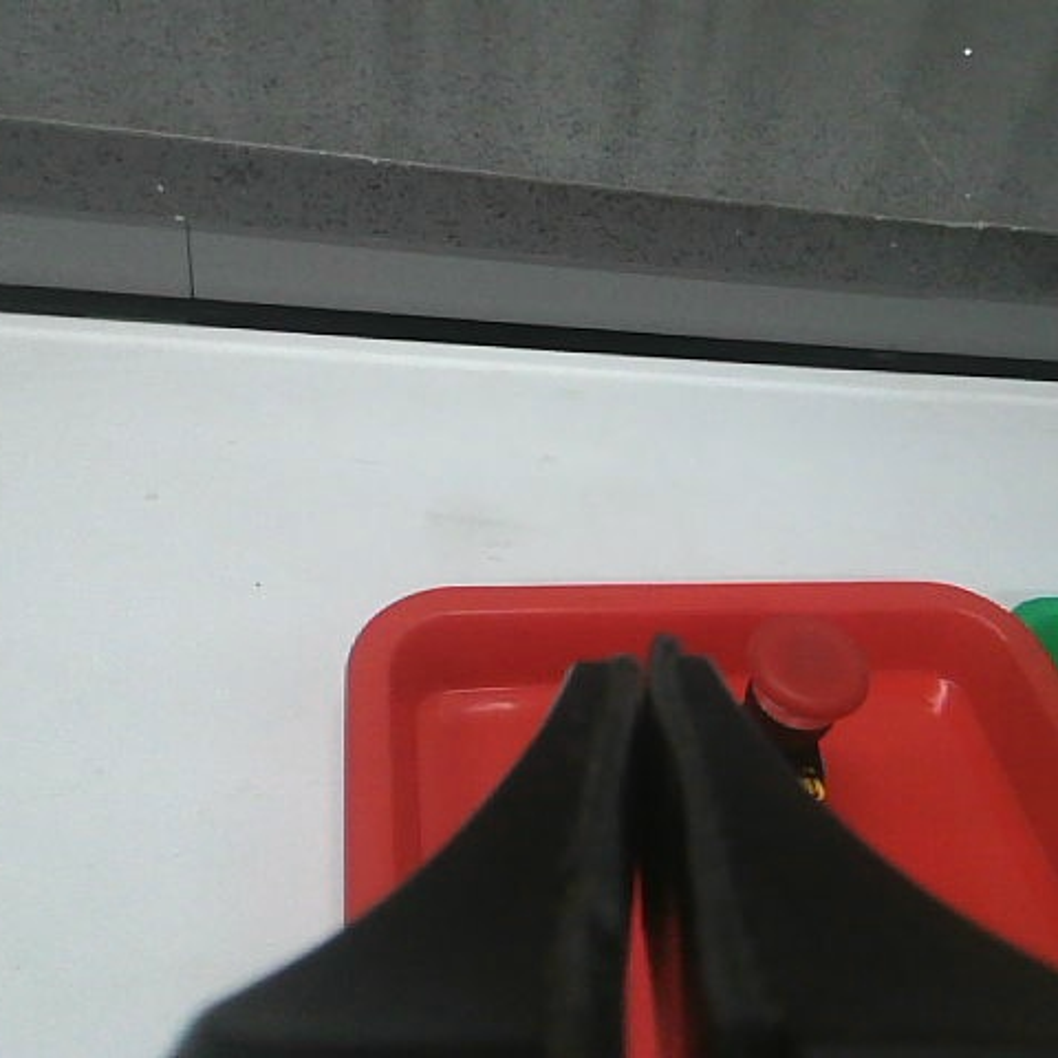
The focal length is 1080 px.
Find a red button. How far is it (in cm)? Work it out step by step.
Pixel: (805, 662)
Edges: (752, 673), (867, 673)
Apparent span = 867 - 752 = 115 px
True span: about 3.6 cm
Depth = focal length * true span / apparent span = 1080 * 3.6 / 115 = 33.8 cm
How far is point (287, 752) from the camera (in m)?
0.36
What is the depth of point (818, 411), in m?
0.57
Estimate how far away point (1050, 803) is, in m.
0.39
